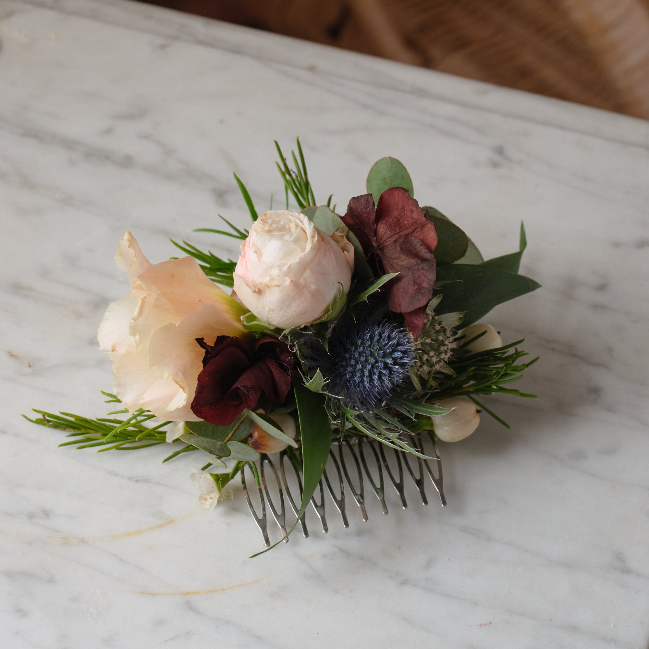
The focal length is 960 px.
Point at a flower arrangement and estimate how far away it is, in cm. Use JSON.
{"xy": [306, 335], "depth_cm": 27.1}
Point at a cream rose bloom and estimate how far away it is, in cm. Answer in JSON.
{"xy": [163, 331], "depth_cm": 25.4}
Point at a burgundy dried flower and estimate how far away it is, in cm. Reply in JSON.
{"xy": [397, 249], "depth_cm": 26.8}
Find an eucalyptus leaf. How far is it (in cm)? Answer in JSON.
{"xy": [311, 445], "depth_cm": 27.9}
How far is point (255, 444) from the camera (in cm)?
29.9
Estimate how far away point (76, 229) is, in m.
0.384
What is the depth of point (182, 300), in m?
0.265
